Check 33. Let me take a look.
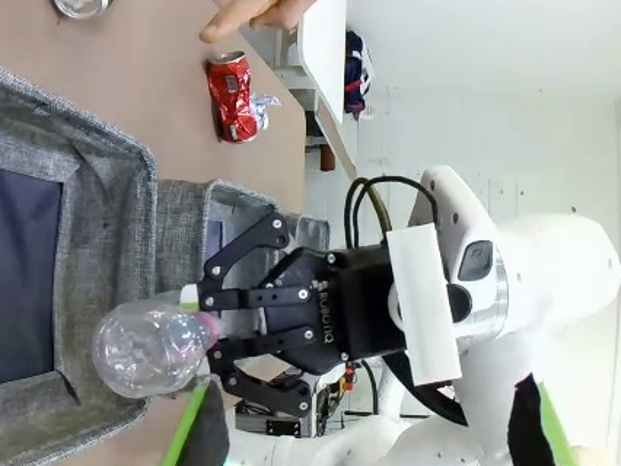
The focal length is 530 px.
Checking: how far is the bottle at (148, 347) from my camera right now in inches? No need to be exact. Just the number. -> 10
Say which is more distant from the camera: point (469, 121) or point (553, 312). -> point (469, 121)
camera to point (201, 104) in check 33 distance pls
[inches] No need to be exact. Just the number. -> 27
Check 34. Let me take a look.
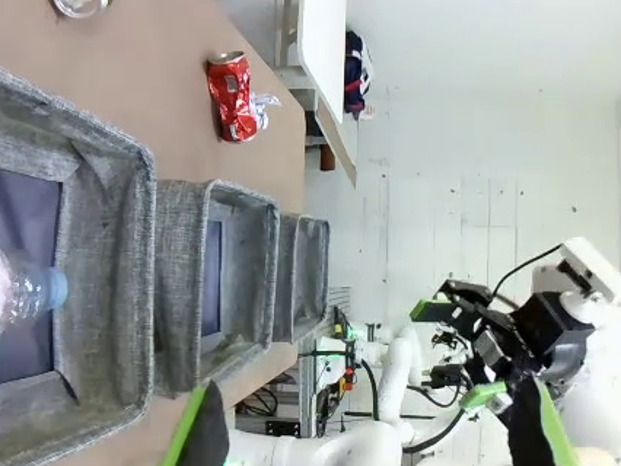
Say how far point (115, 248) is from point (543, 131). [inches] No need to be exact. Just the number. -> 134
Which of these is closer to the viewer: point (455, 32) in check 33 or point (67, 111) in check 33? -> point (67, 111) in check 33
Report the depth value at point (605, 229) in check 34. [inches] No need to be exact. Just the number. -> 124
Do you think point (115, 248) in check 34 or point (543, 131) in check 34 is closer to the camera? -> point (115, 248) in check 34
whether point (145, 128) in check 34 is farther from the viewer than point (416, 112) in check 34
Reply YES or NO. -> NO
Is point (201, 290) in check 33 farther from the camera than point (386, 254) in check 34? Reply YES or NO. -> NO
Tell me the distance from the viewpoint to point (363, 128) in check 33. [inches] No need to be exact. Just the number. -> 141
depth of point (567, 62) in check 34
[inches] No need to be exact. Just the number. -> 107
